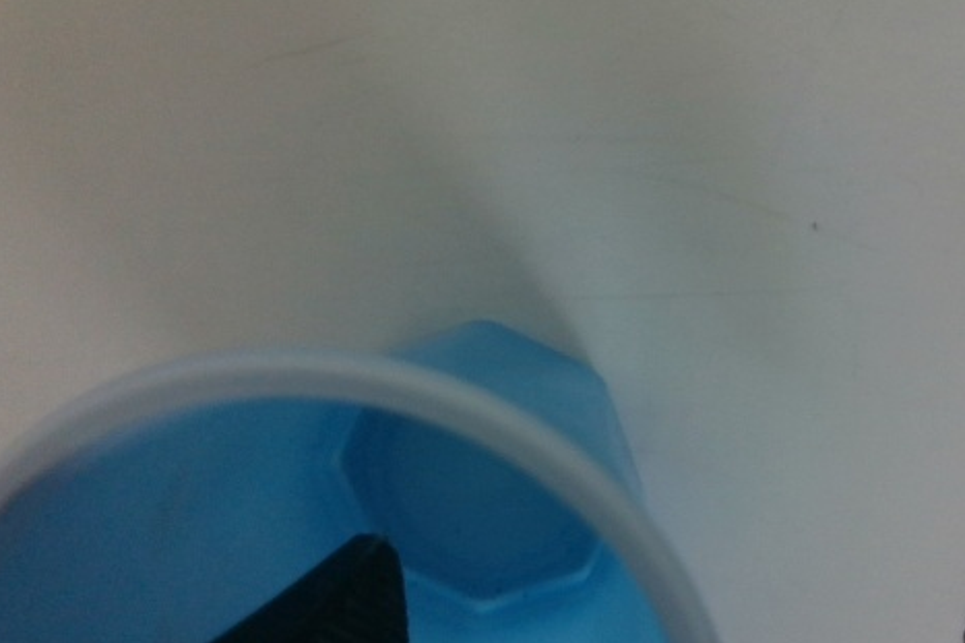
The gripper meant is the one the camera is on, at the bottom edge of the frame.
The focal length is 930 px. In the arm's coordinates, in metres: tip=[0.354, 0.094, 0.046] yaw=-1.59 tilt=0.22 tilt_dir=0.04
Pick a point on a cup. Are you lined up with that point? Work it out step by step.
Cup: at (472, 513)
Where the gripper would land: (674, 540)
Offset right in the picture ≈ -0.032 m
Offset up in the picture ≈ 0.004 m
Picture right, in the arm's axes = (cos(yaw), sin(yaw)) = (cos(-1.59), sin(-1.59)) = (-0.019, -1.000)
Picture up, in the arm's axes = (-sin(yaw), cos(yaw)) = (1.000, -0.019)
Move = offset right × picture right + offset up × picture up = -0.032 × (-0.019, -1.000) + 0.004 × (1.000, -0.019) = (0.005, 0.032) m
Target = tip + move = (0.354, 0.094) + (0.005, 0.032) = (0.359, 0.126) m
Distance to move = √(0.005² + 0.032²) = 0.032 m
Lined up (within 0.02 m)? 0.032 ≥ 0.02, so no
